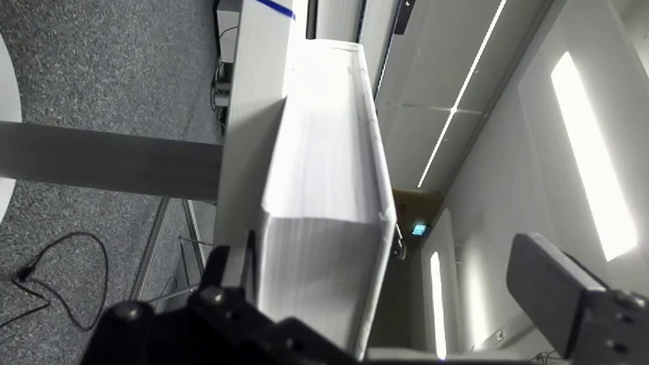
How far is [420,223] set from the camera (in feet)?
21.000

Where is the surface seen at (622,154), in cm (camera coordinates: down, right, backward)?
(-15.4, 163.1, -268.9)

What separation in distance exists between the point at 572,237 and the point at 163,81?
8.533 ft

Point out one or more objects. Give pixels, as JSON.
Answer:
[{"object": "white book", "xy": [327, 163]}]

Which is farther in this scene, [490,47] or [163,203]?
[490,47]

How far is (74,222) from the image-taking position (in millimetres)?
1440

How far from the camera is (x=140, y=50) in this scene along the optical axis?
1.820m

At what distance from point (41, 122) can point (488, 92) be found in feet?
15.673

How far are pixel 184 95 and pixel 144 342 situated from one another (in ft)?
8.264

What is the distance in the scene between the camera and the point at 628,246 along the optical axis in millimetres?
2502

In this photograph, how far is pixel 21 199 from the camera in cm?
115.5

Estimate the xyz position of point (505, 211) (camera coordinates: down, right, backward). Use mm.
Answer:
(258, 1602, -4261)

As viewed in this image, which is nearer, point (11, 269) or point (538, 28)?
point (11, 269)

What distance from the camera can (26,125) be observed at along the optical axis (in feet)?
2.526

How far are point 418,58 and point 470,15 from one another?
0.640 metres

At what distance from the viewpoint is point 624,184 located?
2618mm

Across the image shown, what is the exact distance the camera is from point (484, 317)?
4327mm

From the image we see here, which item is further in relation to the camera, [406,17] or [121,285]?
[406,17]
